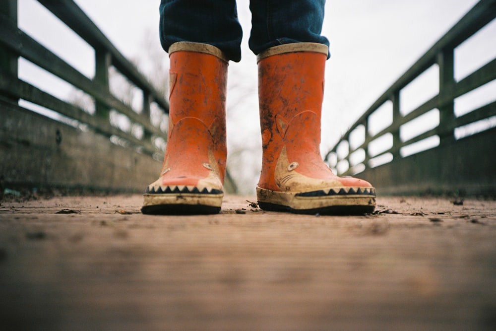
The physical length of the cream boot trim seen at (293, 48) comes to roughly 9.4 centimeters.
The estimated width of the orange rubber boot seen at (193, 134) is 7.5 centimeters.
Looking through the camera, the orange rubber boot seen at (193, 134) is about 56.3 centimeters away.
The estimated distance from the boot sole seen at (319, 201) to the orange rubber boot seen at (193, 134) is 18.4 centimeters.
